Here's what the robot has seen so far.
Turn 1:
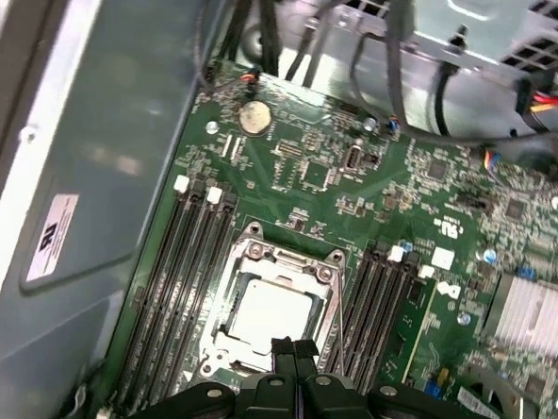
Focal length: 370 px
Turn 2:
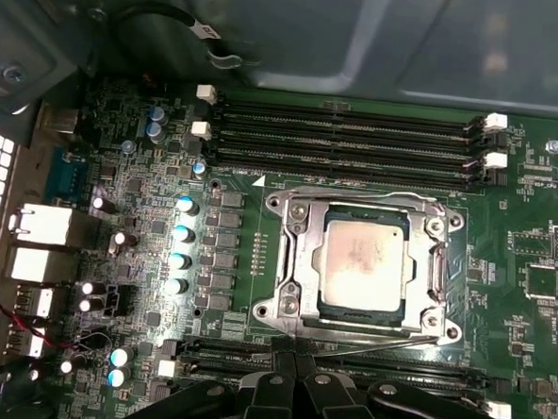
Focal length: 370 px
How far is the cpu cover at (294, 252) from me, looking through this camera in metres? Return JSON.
{"estimate_m": 0.187}

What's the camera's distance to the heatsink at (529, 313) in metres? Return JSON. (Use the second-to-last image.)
{"estimate_m": 0.235}

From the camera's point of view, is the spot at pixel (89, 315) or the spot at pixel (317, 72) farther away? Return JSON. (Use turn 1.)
{"estimate": "spot at pixel (317, 72)"}

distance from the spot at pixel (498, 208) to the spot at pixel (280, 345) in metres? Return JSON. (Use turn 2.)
{"estimate_m": 0.133}

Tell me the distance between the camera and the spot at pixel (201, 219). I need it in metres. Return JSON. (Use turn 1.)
{"estimate_m": 0.231}

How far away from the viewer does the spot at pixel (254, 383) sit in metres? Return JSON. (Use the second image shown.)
{"estimate_m": 0.110}

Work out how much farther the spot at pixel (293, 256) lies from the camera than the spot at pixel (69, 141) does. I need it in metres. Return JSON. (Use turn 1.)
{"estimate_m": 0.119}

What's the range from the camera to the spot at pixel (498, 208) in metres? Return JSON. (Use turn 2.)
{"estimate_m": 0.197}

